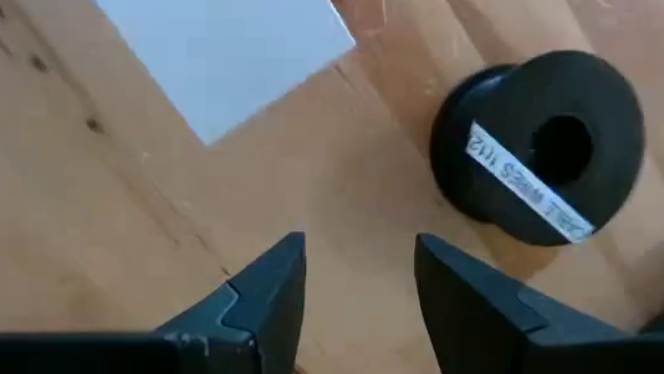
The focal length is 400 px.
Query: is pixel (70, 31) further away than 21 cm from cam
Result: No.
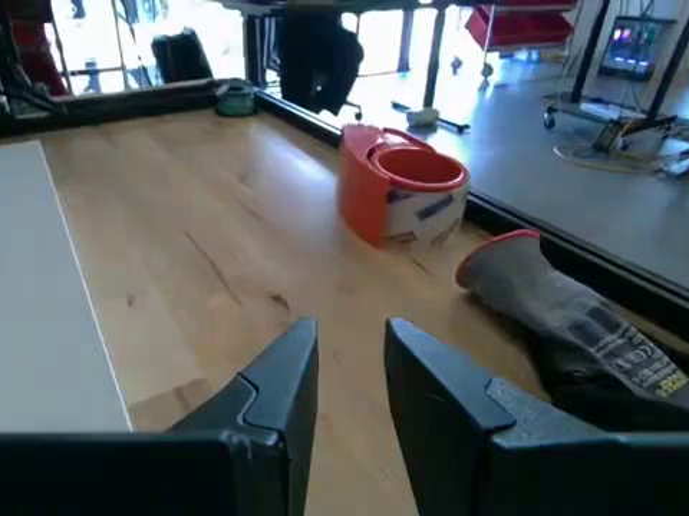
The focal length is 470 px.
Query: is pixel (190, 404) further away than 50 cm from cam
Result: No.
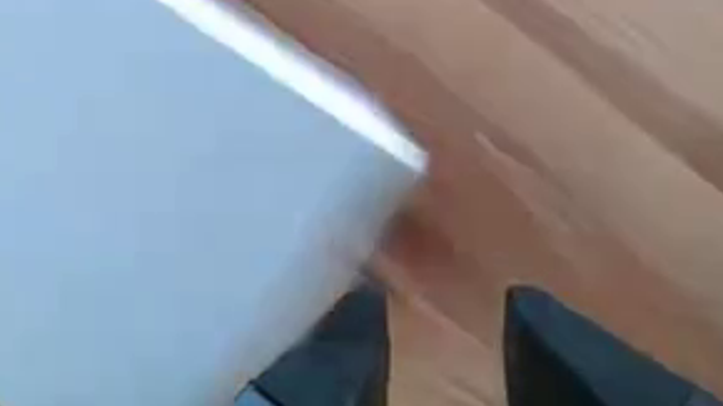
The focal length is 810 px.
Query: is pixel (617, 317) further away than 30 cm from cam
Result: No.
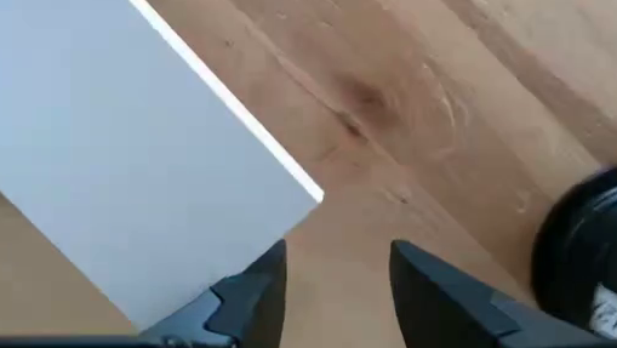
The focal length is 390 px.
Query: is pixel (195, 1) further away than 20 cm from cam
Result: No.
